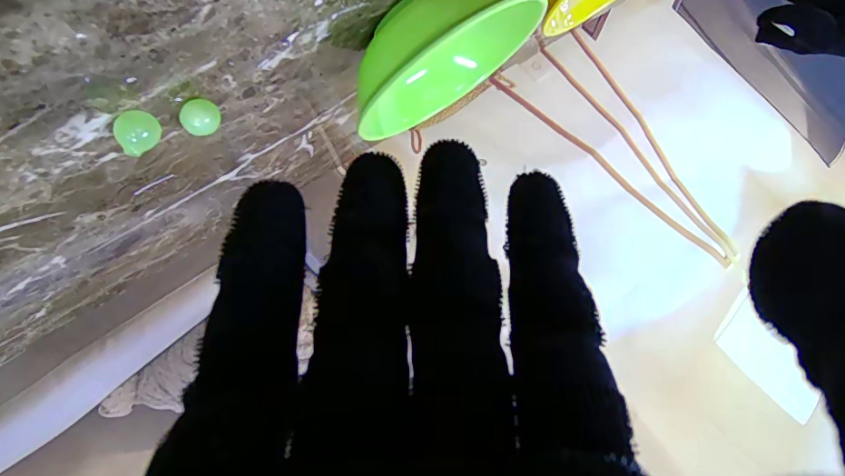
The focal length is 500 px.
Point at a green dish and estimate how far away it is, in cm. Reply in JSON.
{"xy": [454, 31], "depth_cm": 26.4}
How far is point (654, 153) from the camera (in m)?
0.82
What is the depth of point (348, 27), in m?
0.29
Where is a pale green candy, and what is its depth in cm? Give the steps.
Position in the image: (134, 124)
Edges: (125, 112), (150, 149)
Size in pixels = sqrt((150 - 125)^2 + (149 - 112)^2) = 45 px
Real size: about 2.0 cm
Distance from the camera = focal length * real size / size in pixels = 500 * 2.0 / 45 = 22.2 cm
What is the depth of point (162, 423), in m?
0.47
